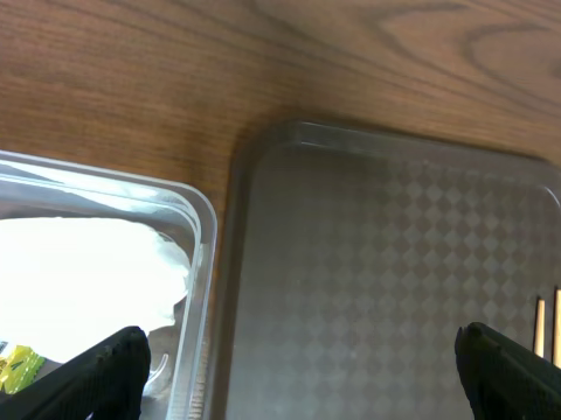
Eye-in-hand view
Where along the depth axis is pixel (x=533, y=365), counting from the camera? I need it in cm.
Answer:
6.7 cm.
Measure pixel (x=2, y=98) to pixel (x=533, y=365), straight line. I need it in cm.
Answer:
31.0 cm.
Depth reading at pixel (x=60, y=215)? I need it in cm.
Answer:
24.6 cm.
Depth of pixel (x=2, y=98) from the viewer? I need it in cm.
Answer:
25.4 cm.
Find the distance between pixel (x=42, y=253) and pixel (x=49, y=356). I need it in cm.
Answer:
5.9 cm.
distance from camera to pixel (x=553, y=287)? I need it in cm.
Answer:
29.9 cm.
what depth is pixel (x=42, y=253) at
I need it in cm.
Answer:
22.8 cm.
